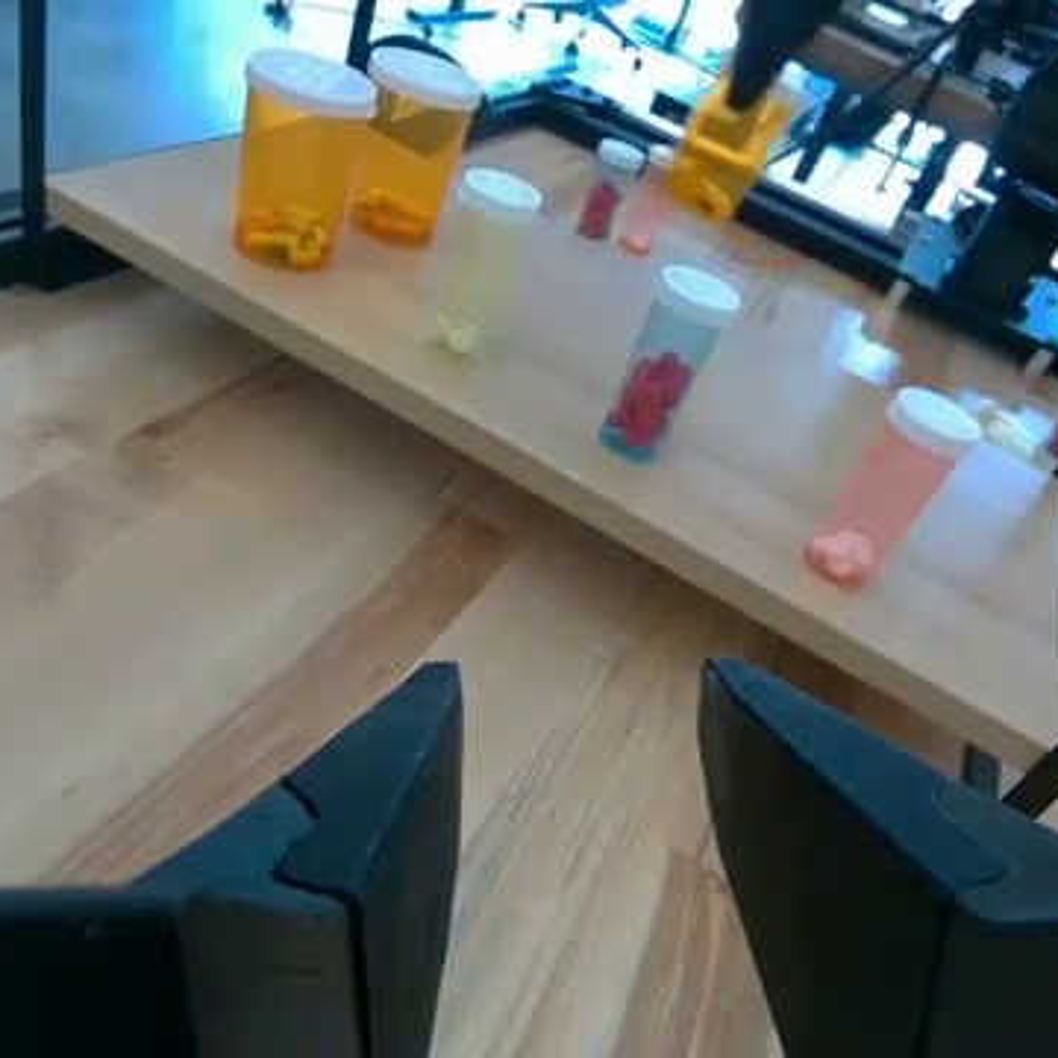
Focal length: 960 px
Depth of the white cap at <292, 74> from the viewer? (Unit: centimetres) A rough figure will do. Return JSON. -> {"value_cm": 32}
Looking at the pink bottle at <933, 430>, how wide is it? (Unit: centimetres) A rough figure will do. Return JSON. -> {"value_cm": 2}
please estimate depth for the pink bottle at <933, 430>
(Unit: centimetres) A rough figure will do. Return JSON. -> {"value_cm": 27}
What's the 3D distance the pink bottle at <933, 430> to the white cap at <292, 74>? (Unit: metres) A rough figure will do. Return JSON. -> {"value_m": 0.23}
